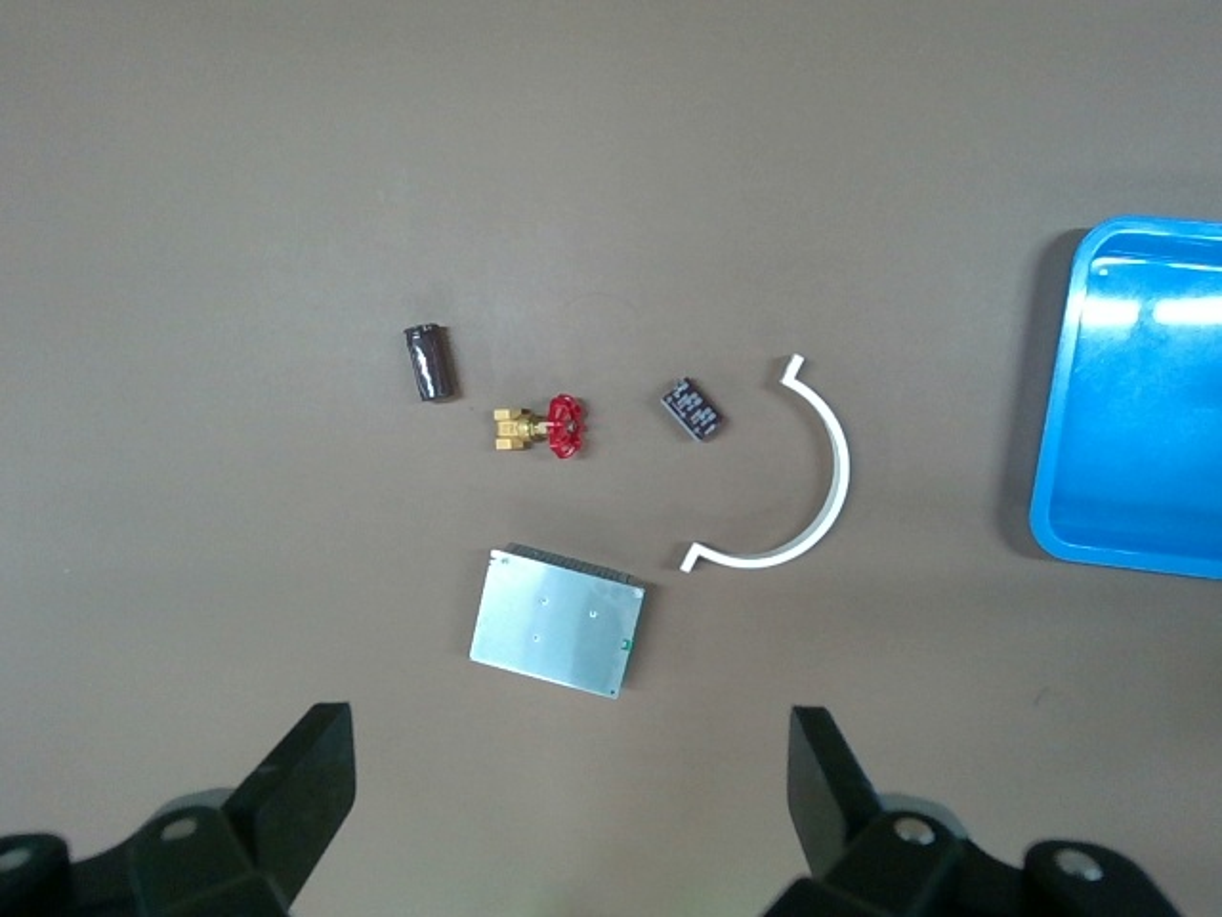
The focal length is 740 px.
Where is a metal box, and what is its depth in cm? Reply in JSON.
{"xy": [560, 625], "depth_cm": 61.2}
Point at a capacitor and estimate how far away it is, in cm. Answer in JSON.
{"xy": [430, 362], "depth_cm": 61.1}
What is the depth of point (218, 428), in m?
0.660
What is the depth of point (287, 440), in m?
0.655
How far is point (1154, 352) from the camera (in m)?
0.579
